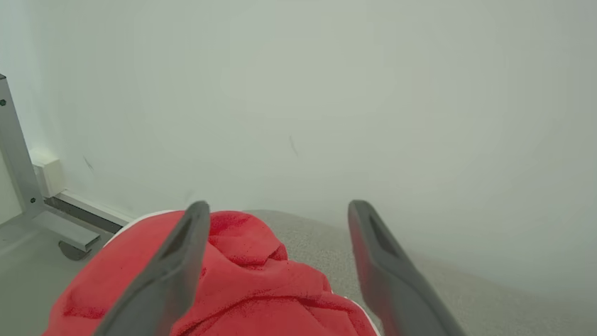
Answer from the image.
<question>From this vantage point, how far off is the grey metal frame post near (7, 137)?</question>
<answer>approx. 0.628 meters</answer>
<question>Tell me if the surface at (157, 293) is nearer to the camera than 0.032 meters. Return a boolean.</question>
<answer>false</answer>
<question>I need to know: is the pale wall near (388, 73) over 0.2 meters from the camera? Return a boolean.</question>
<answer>true</answer>
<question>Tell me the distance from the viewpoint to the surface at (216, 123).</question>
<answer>approx. 0.575 meters</answer>
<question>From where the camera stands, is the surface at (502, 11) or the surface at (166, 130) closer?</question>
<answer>the surface at (502, 11)</answer>
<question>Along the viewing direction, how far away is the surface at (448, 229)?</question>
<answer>approx. 0.505 meters</answer>
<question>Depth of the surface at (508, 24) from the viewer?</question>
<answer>approx. 0.417 meters</answer>
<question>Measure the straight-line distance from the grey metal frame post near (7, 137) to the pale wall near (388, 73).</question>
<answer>approx. 0.711 meters</answer>
